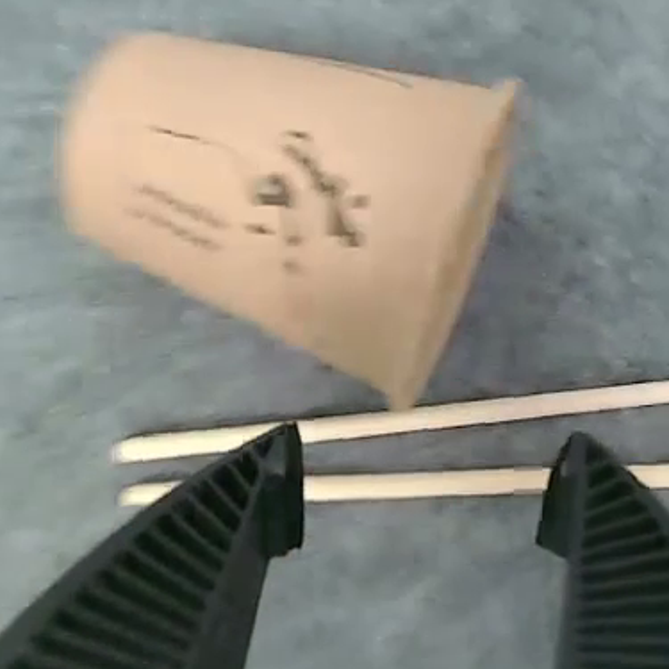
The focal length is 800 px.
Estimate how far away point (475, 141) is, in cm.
15.5
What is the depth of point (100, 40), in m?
0.23
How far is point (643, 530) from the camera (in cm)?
10.9
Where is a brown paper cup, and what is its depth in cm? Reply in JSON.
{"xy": [291, 206], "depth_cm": 16.4}
